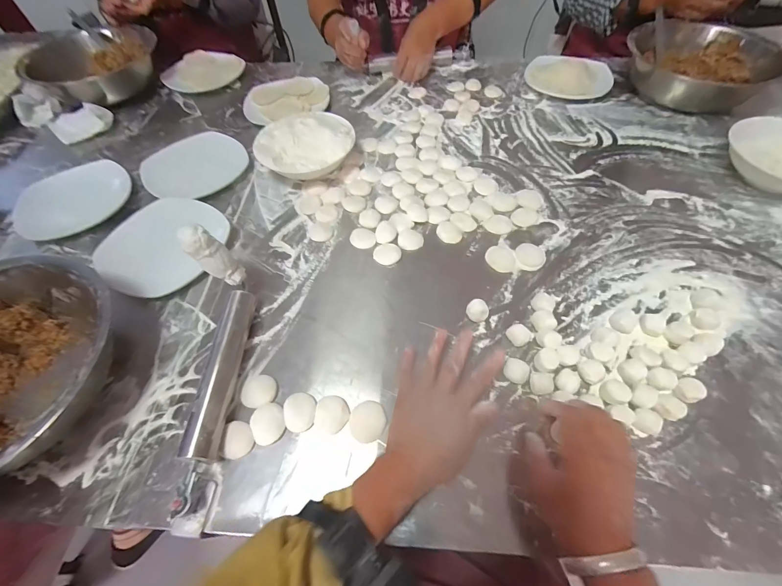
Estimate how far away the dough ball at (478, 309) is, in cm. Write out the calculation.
Endpoints: (477, 298), (477, 323)
Real size ≈ 3.2 cm
Size in the image = 323 - 298 = 25 px
Focal length ≈ 350 px
Depth = focal length * real size / size in the image = 350 * 3.2 / 25 = 44.8 cm
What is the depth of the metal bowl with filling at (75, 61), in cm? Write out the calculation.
Endpoints: (16, 72), (152, 59)
Real size ≈ 30.3 cm
Size in the image = sqrt((152 - 16)^2 + (72 - 59)^2) = 137 px
Depth = focal length * real size / size in the image = 350 * 30.3 / 137 = 77.4 cm
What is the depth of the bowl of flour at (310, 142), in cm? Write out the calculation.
Endpoints: (254, 155), (355, 134)
Real size ≈ 18.2 cm
Size in the image = sqrt((355 - 254)^2 + (155 - 134)^2) = 103 px
Depth = focal length * real size / size in the image = 350 * 18.2 / 103 = 61.8 cm
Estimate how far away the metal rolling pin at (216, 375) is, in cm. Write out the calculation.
Endpoints: (244, 291), (196, 459)
Real size ≈ 21.1 cm
Size in the image = sqrt((244 - 196)^2 + (459 - 291)^2) = 175 px
Depth = focal length * real size / size in the image = 350 * 21.1 / 175 = 42.2 cm
